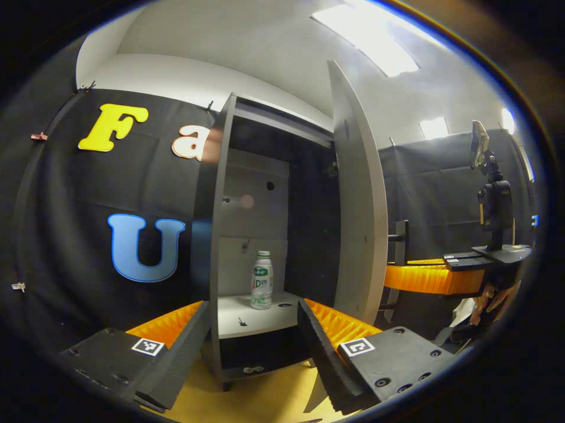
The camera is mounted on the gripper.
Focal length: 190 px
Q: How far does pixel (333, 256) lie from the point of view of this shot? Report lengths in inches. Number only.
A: 21.2
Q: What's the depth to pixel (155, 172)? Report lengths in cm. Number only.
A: 63.0
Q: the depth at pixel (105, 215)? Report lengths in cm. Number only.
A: 46.2
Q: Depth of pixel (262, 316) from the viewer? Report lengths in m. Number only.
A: 0.412
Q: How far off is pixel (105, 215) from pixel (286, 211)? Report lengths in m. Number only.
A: 0.732
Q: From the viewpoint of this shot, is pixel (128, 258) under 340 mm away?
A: No.
